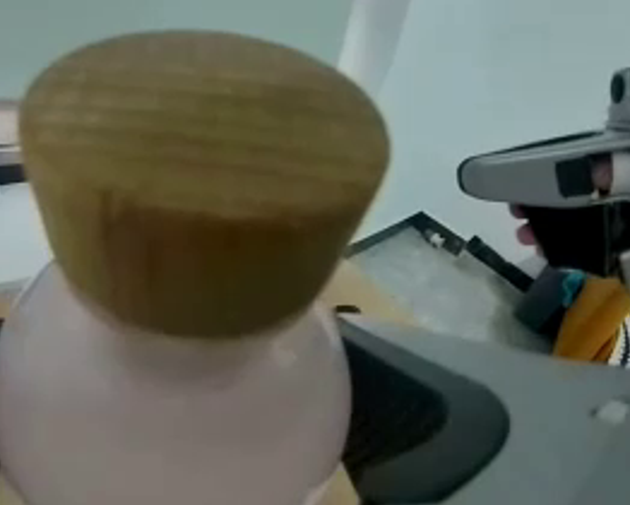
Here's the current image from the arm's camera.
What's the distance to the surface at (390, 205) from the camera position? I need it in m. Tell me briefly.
1.517 m from the camera.
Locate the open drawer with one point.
I'd need a view that shows the open drawer, and this one doesn't.
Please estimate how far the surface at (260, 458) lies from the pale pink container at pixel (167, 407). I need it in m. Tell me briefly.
I get 0.024 m.
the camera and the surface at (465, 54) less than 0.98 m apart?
no
